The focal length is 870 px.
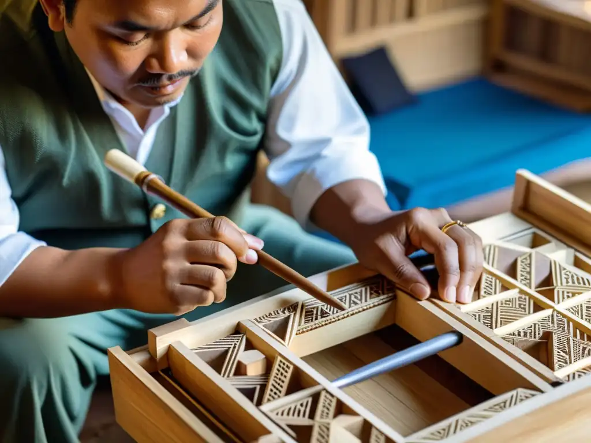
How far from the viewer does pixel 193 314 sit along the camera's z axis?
156 centimetres

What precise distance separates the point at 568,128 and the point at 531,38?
0.57 m

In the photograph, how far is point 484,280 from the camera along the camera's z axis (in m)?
1.26

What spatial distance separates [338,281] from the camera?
1.28m

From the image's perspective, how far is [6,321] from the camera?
1332mm

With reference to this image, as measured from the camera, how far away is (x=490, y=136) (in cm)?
242

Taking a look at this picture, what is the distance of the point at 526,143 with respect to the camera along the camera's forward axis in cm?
237

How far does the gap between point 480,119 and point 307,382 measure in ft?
5.47

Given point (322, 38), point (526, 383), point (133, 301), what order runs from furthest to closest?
point (322, 38) → point (133, 301) → point (526, 383)

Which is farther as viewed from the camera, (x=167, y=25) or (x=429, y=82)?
(x=429, y=82)

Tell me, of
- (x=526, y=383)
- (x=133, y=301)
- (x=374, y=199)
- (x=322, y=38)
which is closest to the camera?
(x=526, y=383)

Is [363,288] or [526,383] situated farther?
[363,288]

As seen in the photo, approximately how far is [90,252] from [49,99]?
0.93ft

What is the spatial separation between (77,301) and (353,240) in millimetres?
437

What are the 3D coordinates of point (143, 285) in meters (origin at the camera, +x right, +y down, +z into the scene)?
(-0.21, 0.09, 1.19)

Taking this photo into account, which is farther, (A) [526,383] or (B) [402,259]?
(B) [402,259]

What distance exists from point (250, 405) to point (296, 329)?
0.18 m

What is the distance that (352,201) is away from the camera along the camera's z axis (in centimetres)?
147

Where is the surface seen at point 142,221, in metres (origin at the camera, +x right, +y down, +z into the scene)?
(-0.27, 0.00, 1.51)

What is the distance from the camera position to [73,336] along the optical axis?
1.41 meters

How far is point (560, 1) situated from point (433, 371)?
164cm

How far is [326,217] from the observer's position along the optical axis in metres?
1.52

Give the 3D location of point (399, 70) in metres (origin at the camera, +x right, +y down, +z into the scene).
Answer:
(0.33, -0.47, 2.72)
